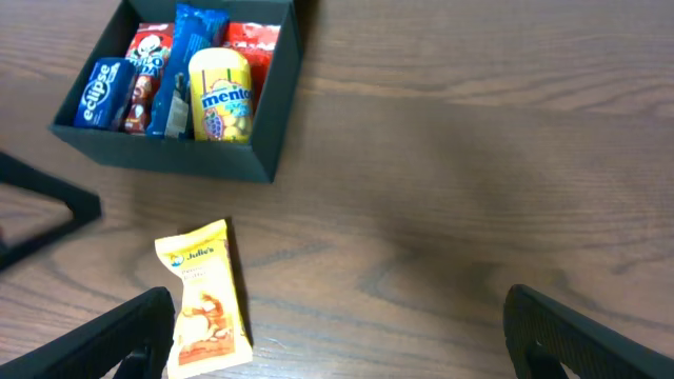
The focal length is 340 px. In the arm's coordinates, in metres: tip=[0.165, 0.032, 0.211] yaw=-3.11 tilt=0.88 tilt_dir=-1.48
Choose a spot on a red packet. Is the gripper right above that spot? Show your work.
Red packet: at (251, 37)
Where the gripper would land: (352, 339)
Error right in the image ≈ -0.107 m
Error up in the image ≈ 0.309 m
Image right, in the arm's axes = (cos(yaw), sin(yaw)) = (cos(-3.11), sin(-3.11)) = (-1.000, -0.032)
Image up, in the arm's axes = (-sin(yaw), cos(yaw)) = (0.032, -1.000)
Move = error right × image right + error up × image up = -0.107 × (-1.000, -0.032) + 0.309 × (0.032, -1.000) = (0.117, -0.306) m
New position = tip + move = (0.165, 0.032) + (0.117, -0.306) = (0.282, -0.274) m
Distance to move = √(0.117² + (-0.306)²) = 0.328 m
Lined up (within 0.02 m)? 0.328 ≥ 0.02, so no
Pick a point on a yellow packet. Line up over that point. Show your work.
Yellow packet: at (212, 347)
Where the gripper would land: (352, 339)
Error right in the image ≈ -0.115 m
Error up in the image ≈ -0.008 m
Image right, in the arm's axes = (cos(yaw), sin(yaw)) = (cos(-3.11), sin(-3.11)) = (-1.000, -0.032)
Image up, in the arm's axes = (-sin(yaw), cos(yaw)) = (0.032, -1.000)
Move = error right × image right + error up × image up = -0.115 × (-1.000, -0.032) + (-0.008) × (0.032, -1.000) = (0.115, 0.012) m
New position = tip + move = (0.165, 0.032) + (0.115, 0.012) = (0.280, 0.044) m
Distance to move = √(0.115² + 0.012²) = 0.116 m
Already lined up (within 0.02 m)? 0.116 ≥ 0.02, so no
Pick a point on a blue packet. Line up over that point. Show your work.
Blue packet: at (108, 90)
Where the gripper would land: (352, 339)
Error right in the image ≈ -0.231 m
Error up in the image ≈ 0.217 m
Image right, in the arm's axes = (cos(yaw), sin(yaw)) = (cos(-3.11), sin(-3.11)) = (-1.000, -0.032)
Image up, in the arm's axes = (-sin(yaw), cos(yaw)) = (0.032, -1.000)
Move = error right × image right + error up × image up = -0.231 × (-1.000, -0.032) + 0.217 × (0.032, -1.000) = (0.238, -0.210) m
New position = tip + move = (0.165, 0.032) + (0.238, -0.210) = (0.403, -0.178) m
Distance to move = √(0.238² + (-0.210)²) = 0.317 m
Already lined up (within 0.02 m)? 0.317 ≥ 0.02, so no
